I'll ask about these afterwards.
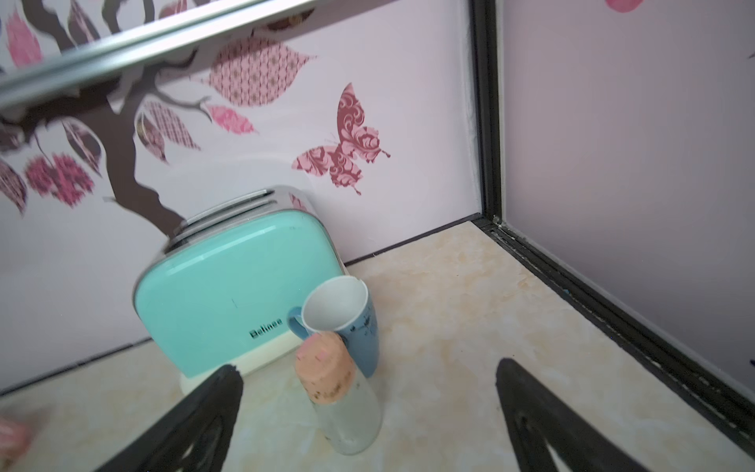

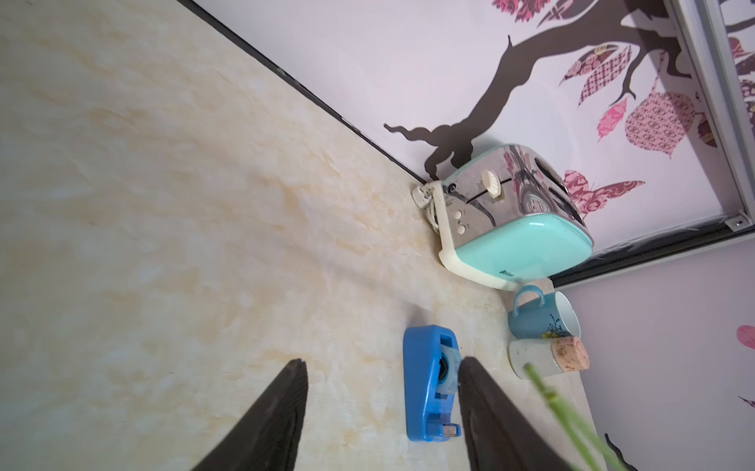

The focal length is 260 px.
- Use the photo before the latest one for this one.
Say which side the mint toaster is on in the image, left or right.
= left
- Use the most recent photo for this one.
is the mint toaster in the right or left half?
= right
